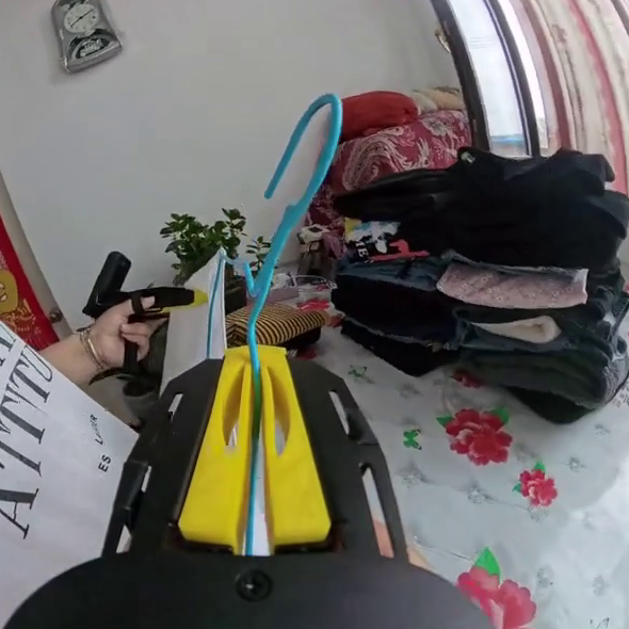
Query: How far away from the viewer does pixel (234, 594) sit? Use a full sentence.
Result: From where the picture was taken, pixel (234, 594) is about 0.03 m away.
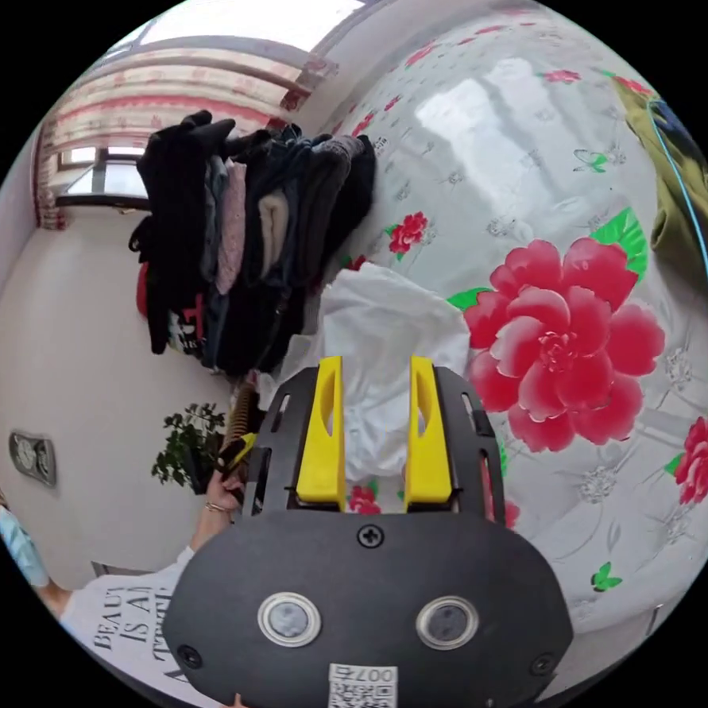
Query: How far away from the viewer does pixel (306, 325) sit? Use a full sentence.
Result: From where the picture was taken, pixel (306, 325) is about 0.57 m away.
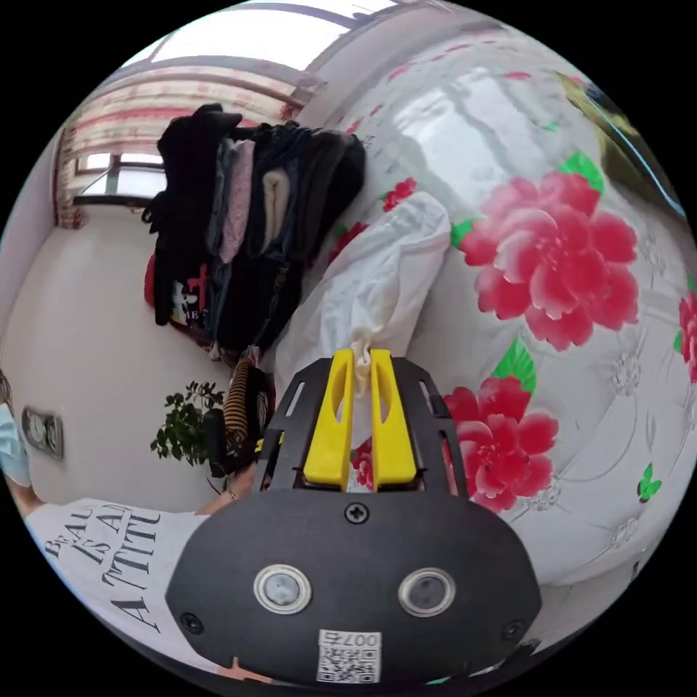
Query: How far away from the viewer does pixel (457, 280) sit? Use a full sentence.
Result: From where the picture was taken, pixel (457, 280) is about 0.20 m away.
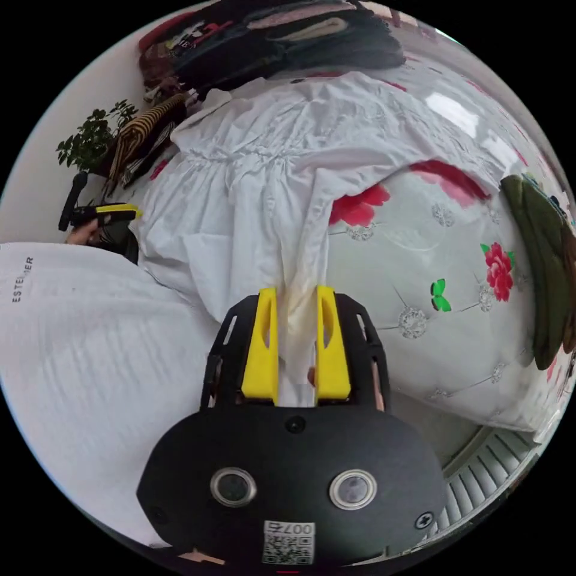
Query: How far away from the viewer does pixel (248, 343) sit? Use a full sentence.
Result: From where the picture was taken, pixel (248, 343) is about 0.08 m away.
